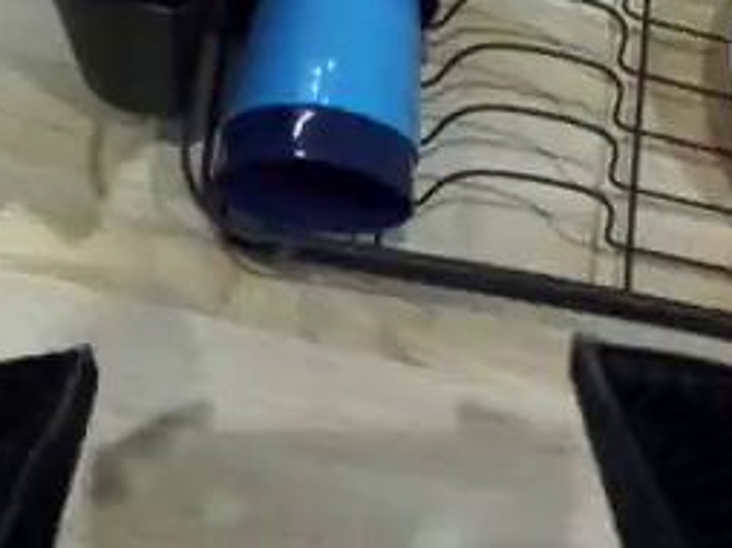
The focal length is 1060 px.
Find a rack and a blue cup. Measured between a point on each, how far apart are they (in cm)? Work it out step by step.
Rack: pixel (603, 209), depth ≈ 47.0 cm
Blue cup: pixel (321, 128), depth ≈ 35.5 cm
Gap across the image ≈ 12.8 cm
Depth gap = 47.0 - 35.5 = 11.5 cm
Straight-line distance = √(gap across the image² + depth gap²) = √(12.8² + 11.5²) = 17.2 cm
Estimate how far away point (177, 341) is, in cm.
42.5
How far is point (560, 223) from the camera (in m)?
0.465
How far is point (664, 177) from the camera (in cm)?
47.8
